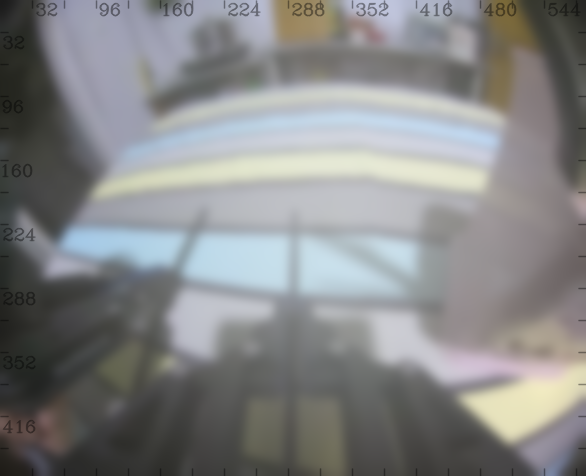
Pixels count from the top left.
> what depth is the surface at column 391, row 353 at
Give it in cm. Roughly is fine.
11
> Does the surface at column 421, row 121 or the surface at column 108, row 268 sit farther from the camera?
surface at column 421, row 121
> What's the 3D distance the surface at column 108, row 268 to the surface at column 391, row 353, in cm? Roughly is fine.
26
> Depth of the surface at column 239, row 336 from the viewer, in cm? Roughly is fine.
13
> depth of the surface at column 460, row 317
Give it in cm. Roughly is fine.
9
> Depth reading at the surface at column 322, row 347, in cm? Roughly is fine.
8
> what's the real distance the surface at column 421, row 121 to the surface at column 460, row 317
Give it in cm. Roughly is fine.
26
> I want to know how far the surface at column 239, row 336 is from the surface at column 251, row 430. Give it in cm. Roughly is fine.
6
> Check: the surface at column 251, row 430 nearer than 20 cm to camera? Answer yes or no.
yes
